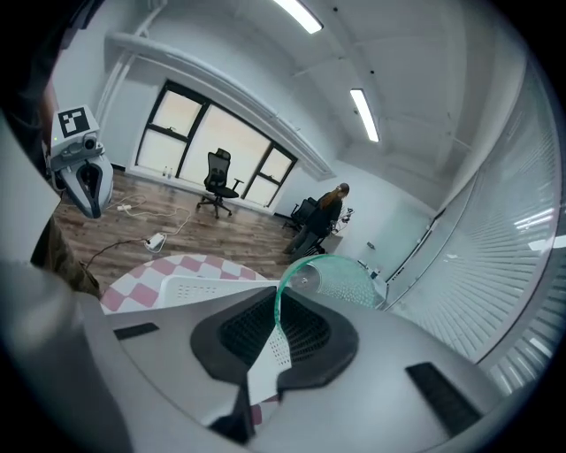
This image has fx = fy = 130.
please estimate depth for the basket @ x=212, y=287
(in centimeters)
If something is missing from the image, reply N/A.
28 cm
